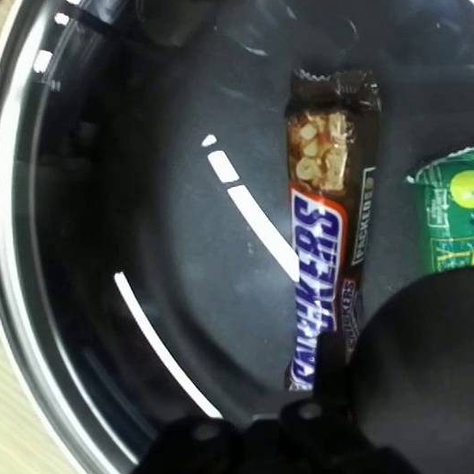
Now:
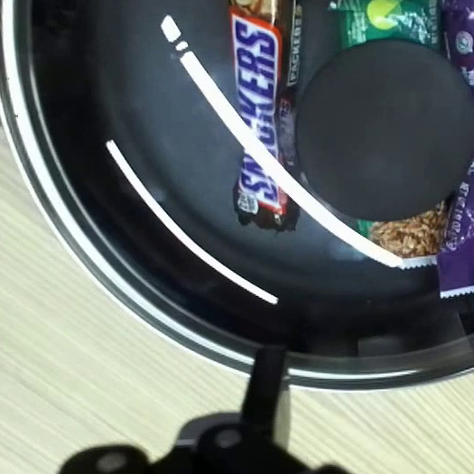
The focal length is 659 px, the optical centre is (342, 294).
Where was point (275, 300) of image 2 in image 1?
out of view
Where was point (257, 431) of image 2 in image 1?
on the gripper
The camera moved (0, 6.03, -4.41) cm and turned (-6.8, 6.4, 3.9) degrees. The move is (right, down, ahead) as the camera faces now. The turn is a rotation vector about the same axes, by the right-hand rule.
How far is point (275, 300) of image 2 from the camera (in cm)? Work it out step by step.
Same point in image 1: out of view, so can't triangulate
Depth ≈ 34.1 cm
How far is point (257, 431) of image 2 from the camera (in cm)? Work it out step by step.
Same point in image 1: it moves with the camera, so can't triangulate
Depth ≈ 11.7 cm
